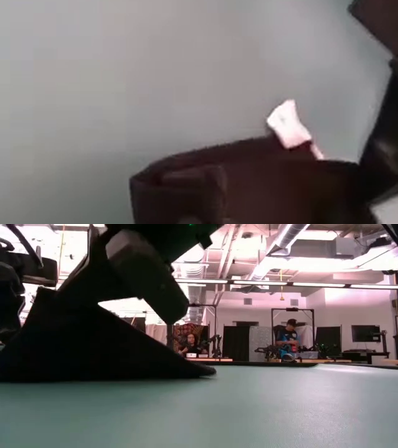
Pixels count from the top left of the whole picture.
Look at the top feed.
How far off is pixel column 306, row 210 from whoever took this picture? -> 24.4 centimeters
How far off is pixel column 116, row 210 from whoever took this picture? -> 19.5 centimeters
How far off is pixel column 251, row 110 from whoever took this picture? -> 28.4 centimeters
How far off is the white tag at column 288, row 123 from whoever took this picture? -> 30.7 centimeters
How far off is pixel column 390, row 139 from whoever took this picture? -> 23.1 centimeters
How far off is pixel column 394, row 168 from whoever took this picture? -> 23.2 centimeters
